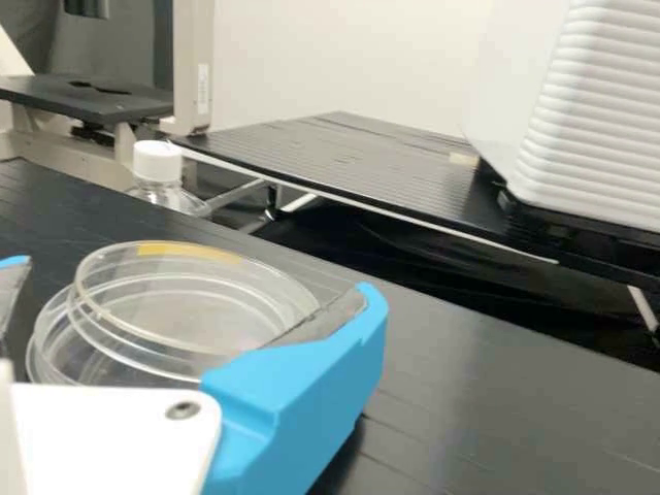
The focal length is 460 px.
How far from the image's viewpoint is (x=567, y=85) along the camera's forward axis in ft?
0.957

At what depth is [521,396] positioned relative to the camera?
197mm

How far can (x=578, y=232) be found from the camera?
16.17 inches

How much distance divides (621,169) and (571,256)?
102mm

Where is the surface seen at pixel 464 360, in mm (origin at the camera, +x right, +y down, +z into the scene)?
(62, 52, 213)

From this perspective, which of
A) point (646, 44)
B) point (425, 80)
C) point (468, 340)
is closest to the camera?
point (468, 340)

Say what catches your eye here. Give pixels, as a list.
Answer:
- petri dish [51, 350]

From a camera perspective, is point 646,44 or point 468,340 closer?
point 468,340

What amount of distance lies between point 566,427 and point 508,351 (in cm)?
4.6

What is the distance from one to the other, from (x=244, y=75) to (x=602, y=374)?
102.9 cm

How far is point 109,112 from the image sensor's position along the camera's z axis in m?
0.448

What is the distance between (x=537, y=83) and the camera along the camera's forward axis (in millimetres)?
327

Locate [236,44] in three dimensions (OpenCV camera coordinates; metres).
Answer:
(-0.211, -0.458, 1.061)

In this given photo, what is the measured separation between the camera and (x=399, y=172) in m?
0.517

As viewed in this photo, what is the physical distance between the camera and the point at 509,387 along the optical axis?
0.201 metres

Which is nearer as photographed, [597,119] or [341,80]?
[597,119]

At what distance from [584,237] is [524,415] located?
273 millimetres

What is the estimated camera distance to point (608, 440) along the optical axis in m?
0.181
